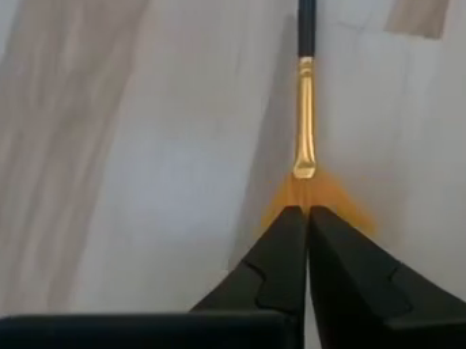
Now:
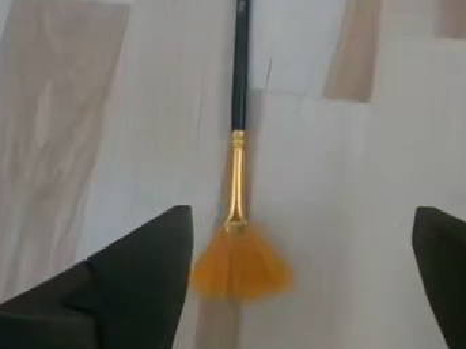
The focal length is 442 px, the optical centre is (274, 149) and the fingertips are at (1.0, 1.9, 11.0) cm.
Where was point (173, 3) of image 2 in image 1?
out of view
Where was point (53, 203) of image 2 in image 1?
[80, 132]
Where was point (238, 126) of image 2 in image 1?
[306, 53]
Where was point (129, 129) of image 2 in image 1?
[165, 59]
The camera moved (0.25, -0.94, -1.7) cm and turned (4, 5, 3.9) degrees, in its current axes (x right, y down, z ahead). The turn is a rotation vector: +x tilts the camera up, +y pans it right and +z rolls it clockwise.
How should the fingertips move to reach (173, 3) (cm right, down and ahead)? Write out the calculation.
Same point in image 1: out of view, so can't triangulate
Depth by eye ≈ 15.8 cm
Right of the camera = (x − centre x) × depth ÷ focal length = (173 − 274) × 15.8 ÷ 442 = -3.6 cm
Down from the camera = (y − centre y) × depth ÷ focal length = (3 − 149) × 15.8 ÷ 442 = -5.2 cm
Offset = (right, down, depth) − fingertips = (-3.6, -5.2, 15.8) − (1.0, 1.9, 11.0) = (-4.6, -7.1, 4.8) cm
If I closed now, would that point be between the fingertips? no
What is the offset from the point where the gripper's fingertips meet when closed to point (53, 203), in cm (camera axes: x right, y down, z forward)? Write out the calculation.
Same point in image 1: (80, 132)
Lens distortion: small
Corrected for the turn = (80, 132) rotated by (-4, -5, -3.9) degrees = (32, 178)
Parallax in y = 178 − 203 = -25 px
Pixels from centre = 178 − 149 = 29 px
Depth = (focal length × move down − pixels from centre × move ahead) ÷ parallax = (442 × (-0.94) − 29 × (-1.7)) ÷ (-25) = (-415.48 − (-49.3)) ÷ (-25) = -366.18 ÷ (-25) = 14.6 cm
Right of the camera = (x − centre x) × depth ÷ focal length = (53 − 274) × 14.6 ÷ 442 = -7.3 cm
Down from the camera = (y − centre y) × depth ÷ focal length = (203 − 149) × 14.6 ÷ 442 = 1.8 cm
Offset = (right, down, depth) − fingertips = (-7.3, 1.8, 14.6) − (1.0, 1.9, 11.0) = (-8.3, -0.1, 3.6) cm
If I closed now, would that point be between the fingertips? no
